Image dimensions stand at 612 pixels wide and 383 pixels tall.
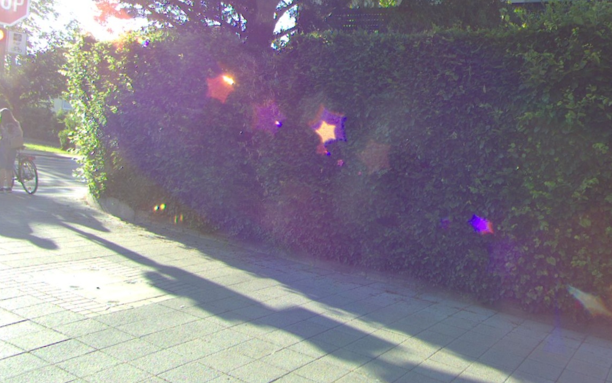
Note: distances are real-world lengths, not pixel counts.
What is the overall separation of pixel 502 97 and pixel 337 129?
6.59 feet

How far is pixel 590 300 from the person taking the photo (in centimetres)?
469

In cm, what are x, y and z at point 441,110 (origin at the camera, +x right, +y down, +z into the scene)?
(146, -85, 553)

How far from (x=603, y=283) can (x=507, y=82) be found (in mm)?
2086

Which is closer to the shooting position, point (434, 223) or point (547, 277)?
point (547, 277)

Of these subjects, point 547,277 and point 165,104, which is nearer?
point 547,277

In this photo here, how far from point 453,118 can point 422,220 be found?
3.76 feet

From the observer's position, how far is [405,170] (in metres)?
5.90

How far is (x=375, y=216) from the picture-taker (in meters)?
6.26

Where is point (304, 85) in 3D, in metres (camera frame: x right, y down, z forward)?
(0.00, -1.28, 6.63)

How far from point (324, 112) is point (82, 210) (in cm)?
554

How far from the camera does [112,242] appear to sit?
7.40m

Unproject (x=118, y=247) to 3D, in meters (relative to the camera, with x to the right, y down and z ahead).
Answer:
(-2.35, 0.68, 7.12)

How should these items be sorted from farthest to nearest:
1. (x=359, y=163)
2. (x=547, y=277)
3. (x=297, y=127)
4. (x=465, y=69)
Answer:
(x=297, y=127) > (x=359, y=163) > (x=465, y=69) > (x=547, y=277)

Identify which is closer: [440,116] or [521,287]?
[521,287]

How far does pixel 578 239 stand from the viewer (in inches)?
186

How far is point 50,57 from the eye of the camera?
33.7 m

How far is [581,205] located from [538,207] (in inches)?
17.0

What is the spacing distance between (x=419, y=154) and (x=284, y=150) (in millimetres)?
1896

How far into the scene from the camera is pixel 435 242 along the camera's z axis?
5726 millimetres

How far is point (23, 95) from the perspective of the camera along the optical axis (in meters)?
37.7

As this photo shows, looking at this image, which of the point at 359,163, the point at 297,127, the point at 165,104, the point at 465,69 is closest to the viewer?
the point at 465,69

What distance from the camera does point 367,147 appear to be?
615 centimetres
